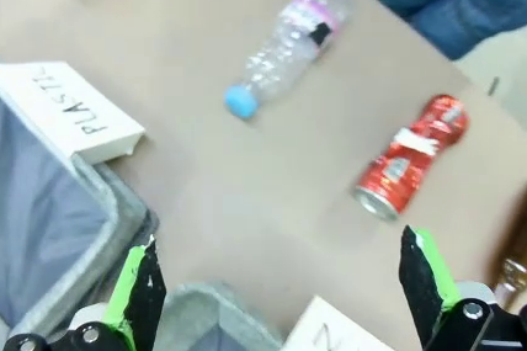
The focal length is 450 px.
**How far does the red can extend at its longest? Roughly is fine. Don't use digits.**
Fourteen centimetres.

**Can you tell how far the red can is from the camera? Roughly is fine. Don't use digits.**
Forty centimetres.

